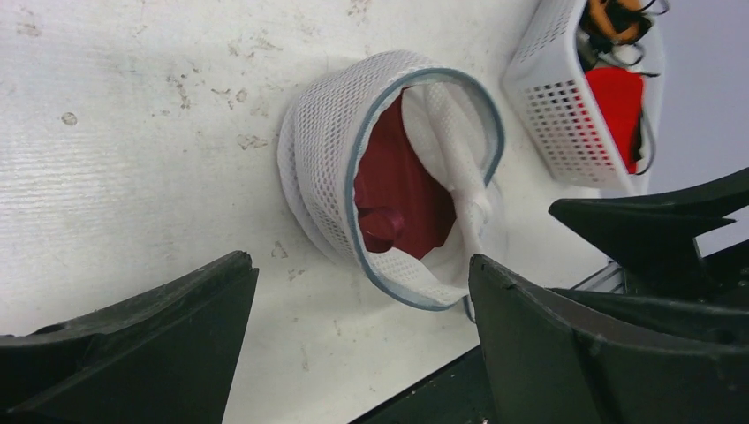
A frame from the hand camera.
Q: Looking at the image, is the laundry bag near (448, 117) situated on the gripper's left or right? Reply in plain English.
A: From the hand's current position, the laundry bag near (448, 117) is to the right.
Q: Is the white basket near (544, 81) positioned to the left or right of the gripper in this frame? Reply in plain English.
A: Measured against the claw, the white basket near (544, 81) lies right.
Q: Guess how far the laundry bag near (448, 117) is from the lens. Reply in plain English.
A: The laundry bag near (448, 117) appears at a camera distance of 28.1 cm.
